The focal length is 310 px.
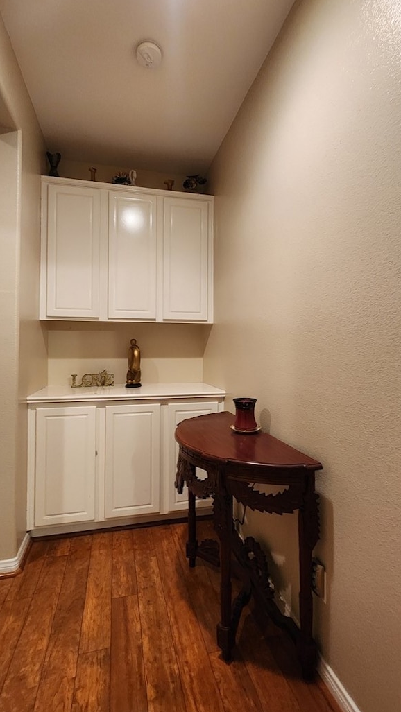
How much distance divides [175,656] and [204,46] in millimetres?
2703

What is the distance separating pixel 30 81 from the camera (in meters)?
1.68

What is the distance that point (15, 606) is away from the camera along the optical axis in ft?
4.85

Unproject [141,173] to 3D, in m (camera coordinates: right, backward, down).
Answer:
(-0.50, -2.61, -1.56)

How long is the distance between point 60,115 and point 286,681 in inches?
120

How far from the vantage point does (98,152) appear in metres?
2.33

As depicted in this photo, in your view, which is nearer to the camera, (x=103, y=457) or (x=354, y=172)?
(x=354, y=172)

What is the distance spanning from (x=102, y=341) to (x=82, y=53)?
1757 mm

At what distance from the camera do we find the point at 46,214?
2111 mm

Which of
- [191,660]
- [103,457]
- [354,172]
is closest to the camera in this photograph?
[354,172]

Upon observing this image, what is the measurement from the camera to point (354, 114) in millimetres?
991

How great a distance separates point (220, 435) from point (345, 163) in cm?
116

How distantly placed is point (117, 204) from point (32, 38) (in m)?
0.94

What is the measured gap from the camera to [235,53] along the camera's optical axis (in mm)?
1548

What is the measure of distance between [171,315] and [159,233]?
62 cm

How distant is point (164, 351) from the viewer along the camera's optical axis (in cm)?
272

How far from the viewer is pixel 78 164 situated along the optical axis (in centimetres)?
246

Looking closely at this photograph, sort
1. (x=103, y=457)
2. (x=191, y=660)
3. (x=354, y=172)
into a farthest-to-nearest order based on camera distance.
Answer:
(x=103, y=457)
(x=191, y=660)
(x=354, y=172)

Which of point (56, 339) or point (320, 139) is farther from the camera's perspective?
point (56, 339)

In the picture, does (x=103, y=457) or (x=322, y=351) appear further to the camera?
(x=103, y=457)

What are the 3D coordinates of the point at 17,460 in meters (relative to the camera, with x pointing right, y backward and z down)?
(-1.00, -1.72, 0.57)

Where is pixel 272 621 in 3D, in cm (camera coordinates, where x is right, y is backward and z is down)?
(30, -136, 110)

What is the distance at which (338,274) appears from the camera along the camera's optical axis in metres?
1.09
